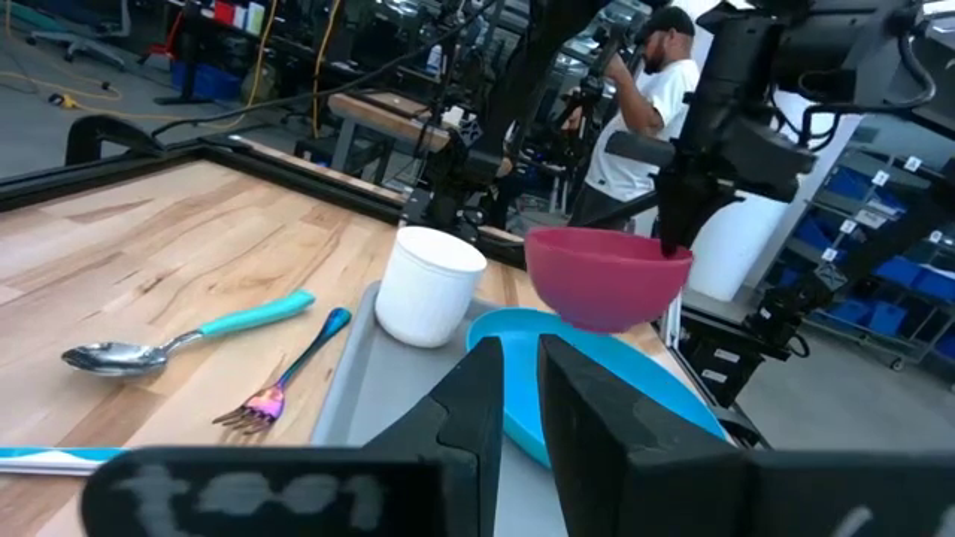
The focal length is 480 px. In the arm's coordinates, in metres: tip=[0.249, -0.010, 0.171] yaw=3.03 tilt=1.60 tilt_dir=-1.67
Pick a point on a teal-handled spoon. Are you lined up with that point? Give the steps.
Teal-handled spoon: at (111, 358)
Going straight down, the gripper lands: below the image
Gap right in the image: about -0.188 m
Gap up in the image: about 0.156 m
Image right, in the arm's axes = (cos(yaw), sin(yaw)) = (cos(3.03), sin(3.03)) = (-0.994, 0.111)
Image up, in the arm's axes = (-sin(yaw), cos(yaw)) = (-0.111, -0.994)
Move = gap right * image right + gap up * image up = -0.188 * (-0.994, 0.111) + 0.156 * (-0.111, -0.994) = (0.170, -0.176) m
Goal = tip + move = (0.249, -0.010) + (0.170, -0.176) = (0.419, -0.186) m
Distance to move = sqrt(0.170^2 + (-0.176)^2) = 0.245 m
Lined up (within 0.02 m)? 0.245 >= 0.02, so no
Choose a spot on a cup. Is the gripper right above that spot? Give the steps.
Cup: at (436, 263)
Going straight down, the gripper lands: below the image
Gap right in the image: about -0.023 m
Gap up in the image: about 0.298 m
Image right, in the arm's axes = (cos(yaw), sin(yaw)) = (cos(3.03), sin(3.03)) = (-0.994, 0.111)
Image up, in the arm's axes = (-sin(yaw), cos(yaw)) = (-0.111, -0.994)
Move = gap right * image right + gap up * image up = -0.023 * (-0.994, 0.111) + 0.298 * (-0.111, -0.994) = (-0.010, -0.299) m
Goal = tip + move = (0.249, -0.010) + (-0.010, -0.299) = (0.239, -0.309) m
Distance to move = sqrt((-0.010)^2 + (-0.299)^2) = 0.299 m
Lined up (within 0.02 m)? 0.299 >= 0.02, so no
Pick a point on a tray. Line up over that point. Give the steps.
Tray: at (390, 372)
Going straight down, the gripper lands: below the image
Gap right in the image: about -0.029 m
Gap up in the image: about 0.259 m
Image right, in the arm's axes = (cos(yaw), sin(yaw)) = (cos(3.03), sin(3.03)) = (-0.994, 0.111)
Image up, in the arm's axes = (-sin(yaw), cos(yaw)) = (-0.111, -0.994)
Move = gap right * image right + gap up * image up = -0.029 * (-0.994, 0.111) + 0.259 * (-0.111, -0.994) = (0.000, -0.261) m
Goal = tip + move = (0.249, -0.010) + (0.000, -0.261) = (0.249, -0.271) m
Distance to move = sqrt(0.000^2 + (-0.261)^2) = 0.261 m
Already lined up (within 0.02 m)? 0.261 >= 0.02, so no
